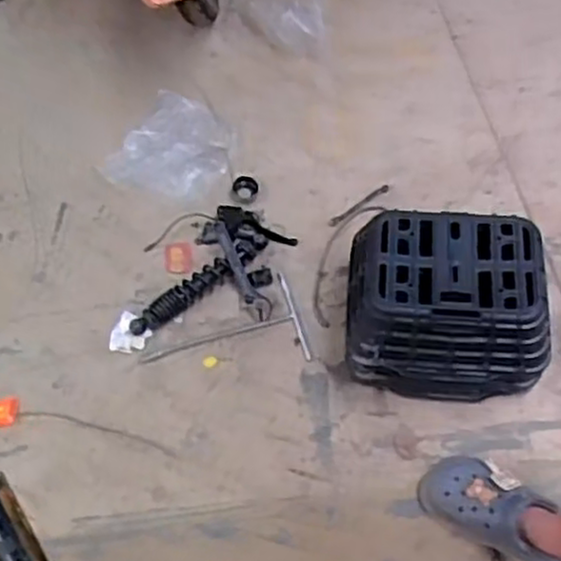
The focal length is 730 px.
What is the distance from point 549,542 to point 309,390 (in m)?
0.439

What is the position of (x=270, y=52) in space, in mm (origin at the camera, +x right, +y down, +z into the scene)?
(-22, -493, 1588)

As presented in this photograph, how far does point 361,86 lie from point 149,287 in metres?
0.632

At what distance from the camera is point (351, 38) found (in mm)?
1627

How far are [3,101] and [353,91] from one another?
0.787 meters

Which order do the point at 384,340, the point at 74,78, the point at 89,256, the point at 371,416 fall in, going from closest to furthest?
the point at 384,340 < the point at 371,416 < the point at 89,256 < the point at 74,78

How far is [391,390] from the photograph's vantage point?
1216 mm

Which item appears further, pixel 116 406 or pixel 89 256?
pixel 89 256

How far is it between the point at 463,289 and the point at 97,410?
0.651m

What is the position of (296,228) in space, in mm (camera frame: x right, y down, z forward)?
(31, -100, 1396)

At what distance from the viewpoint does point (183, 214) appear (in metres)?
1.428

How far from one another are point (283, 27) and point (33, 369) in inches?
34.79

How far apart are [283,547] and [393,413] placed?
279 millimetres

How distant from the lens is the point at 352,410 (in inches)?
48.62

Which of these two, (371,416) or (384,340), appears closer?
(384,340)

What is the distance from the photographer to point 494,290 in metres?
1.076

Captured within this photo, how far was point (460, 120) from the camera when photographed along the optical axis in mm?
1483

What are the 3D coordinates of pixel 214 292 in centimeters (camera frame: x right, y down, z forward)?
(-11.9, 2.2, 133.3)

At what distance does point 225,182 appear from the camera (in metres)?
1.455

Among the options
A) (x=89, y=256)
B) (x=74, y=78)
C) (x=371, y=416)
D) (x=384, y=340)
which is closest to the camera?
(x=384, y=340)

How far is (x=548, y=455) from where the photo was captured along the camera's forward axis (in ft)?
3.830

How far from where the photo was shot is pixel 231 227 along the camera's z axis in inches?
54.26

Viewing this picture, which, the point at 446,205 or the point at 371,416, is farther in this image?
the point at 446,205
